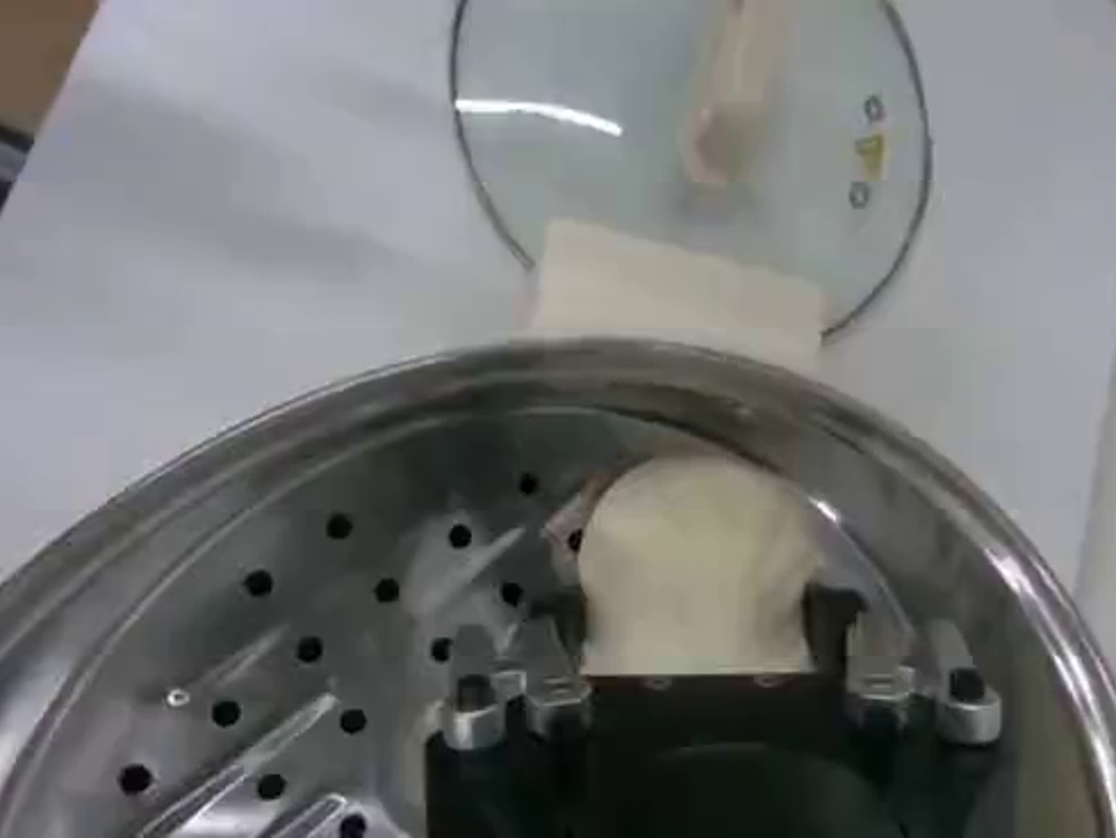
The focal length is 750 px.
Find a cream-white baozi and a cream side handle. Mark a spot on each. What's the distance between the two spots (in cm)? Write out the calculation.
Cream-white baozi: at (688, 549), depth ≈ 19.3 cm
Cream side handle: at (677, 297), depth ≈ 18.2 cm
Difference in the image plane ≈ 6.3 cm
Depth difference = 19.3 − 18.2 = 1.1 cm
Total distance = √(difference in the image plane² + depth difference²) = √(6.3² + 1.1²) = 6.4 cm
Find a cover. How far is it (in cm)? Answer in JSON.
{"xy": [688, 114], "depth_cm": 39.0}
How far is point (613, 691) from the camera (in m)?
0.133
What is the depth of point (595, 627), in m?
0.189
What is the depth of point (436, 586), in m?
0.211
